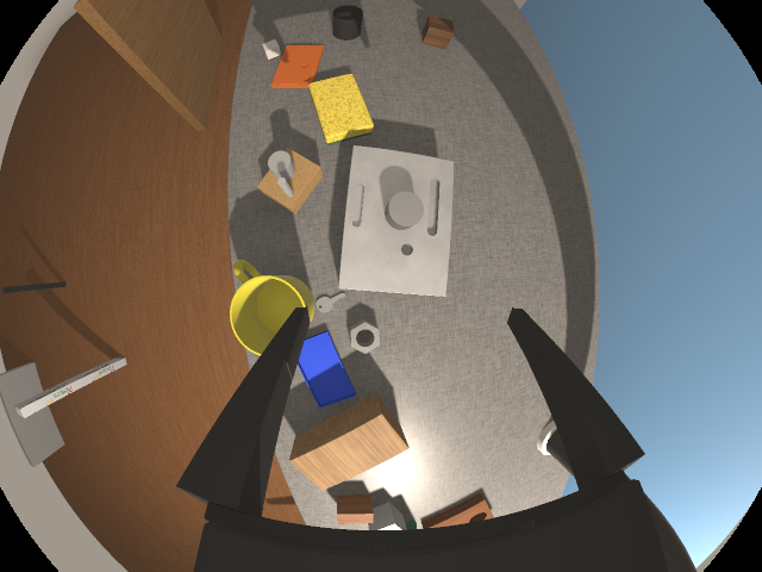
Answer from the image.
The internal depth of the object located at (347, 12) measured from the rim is 44 mm.
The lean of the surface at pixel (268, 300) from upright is 90°.
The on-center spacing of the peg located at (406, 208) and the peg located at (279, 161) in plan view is 159 mm.
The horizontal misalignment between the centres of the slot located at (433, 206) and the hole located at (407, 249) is 66 mm.
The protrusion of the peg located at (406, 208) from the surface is 29 mm.
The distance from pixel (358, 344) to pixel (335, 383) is 76 mm.
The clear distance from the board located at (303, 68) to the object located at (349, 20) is 38 mm.
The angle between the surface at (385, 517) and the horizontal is 90°.
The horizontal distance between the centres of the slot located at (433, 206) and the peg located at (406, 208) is 44 mm.
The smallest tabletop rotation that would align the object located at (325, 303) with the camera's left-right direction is 26°.
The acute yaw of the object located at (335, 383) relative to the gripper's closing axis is 68°.
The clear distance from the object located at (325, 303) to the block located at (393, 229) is 9 mm.
